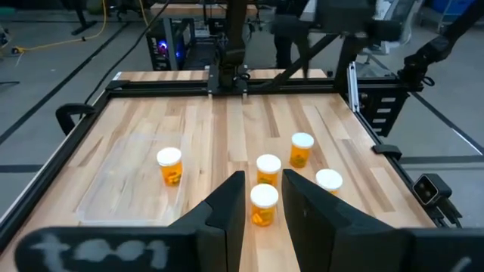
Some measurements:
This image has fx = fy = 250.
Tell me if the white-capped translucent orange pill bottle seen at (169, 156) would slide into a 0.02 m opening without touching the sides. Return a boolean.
false
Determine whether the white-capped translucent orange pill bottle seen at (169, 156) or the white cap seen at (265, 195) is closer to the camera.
the white cap
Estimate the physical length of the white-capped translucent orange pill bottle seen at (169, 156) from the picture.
roughly 0.08 m
